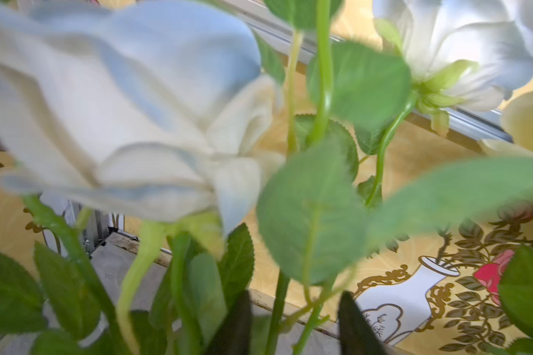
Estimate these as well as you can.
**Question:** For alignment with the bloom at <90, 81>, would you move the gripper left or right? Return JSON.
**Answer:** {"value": "left"}

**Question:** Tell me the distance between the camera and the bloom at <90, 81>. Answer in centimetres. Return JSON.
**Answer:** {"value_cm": 5.0}

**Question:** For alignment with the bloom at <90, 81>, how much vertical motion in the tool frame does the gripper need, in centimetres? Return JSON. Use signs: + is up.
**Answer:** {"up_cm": 7.9}

